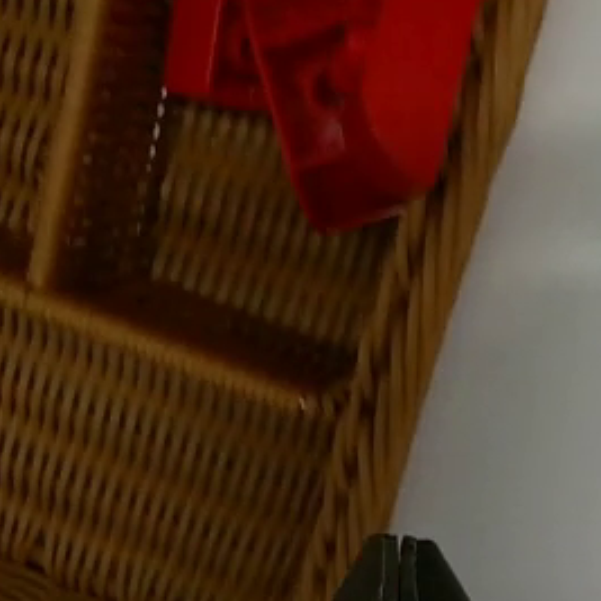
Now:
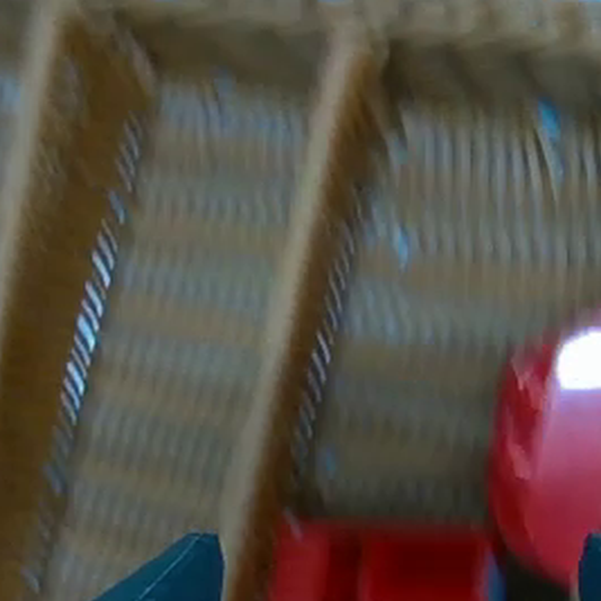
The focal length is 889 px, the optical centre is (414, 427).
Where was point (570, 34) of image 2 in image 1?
out of view
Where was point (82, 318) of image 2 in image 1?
out of view
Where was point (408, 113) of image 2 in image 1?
out of view
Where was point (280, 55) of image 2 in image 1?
out of view
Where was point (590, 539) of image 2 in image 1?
on the gripper
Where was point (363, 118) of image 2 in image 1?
out of view
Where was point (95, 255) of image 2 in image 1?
out of view
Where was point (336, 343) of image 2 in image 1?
out of view
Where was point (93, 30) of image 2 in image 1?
out of view
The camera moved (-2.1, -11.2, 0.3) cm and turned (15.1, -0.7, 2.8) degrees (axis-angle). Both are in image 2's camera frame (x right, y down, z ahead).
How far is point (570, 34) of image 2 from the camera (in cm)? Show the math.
Match in image 1: out of view, so can't triangulate
Depth by eye ≈ 21.3 cm
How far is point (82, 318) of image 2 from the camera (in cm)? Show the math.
Match in image 1: out of view, so can't triangulate
Depth by eye ≈ 28.6 cm
